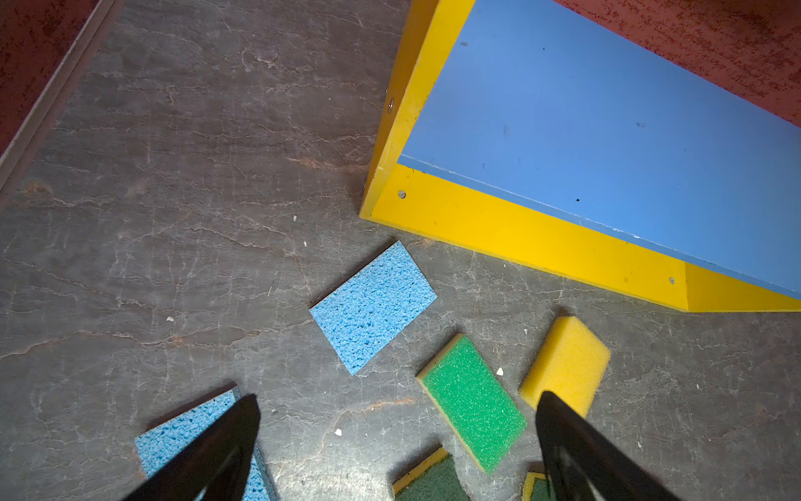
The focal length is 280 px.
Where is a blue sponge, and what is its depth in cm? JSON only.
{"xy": [376, 303], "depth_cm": 30.2}
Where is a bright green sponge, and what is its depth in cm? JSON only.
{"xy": [460, 383], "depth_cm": 30.0}
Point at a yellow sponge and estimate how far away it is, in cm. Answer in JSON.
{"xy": [568, 368], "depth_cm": 32.9}
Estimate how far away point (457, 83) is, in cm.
22.1
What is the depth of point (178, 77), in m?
0.31
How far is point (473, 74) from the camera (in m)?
0.23
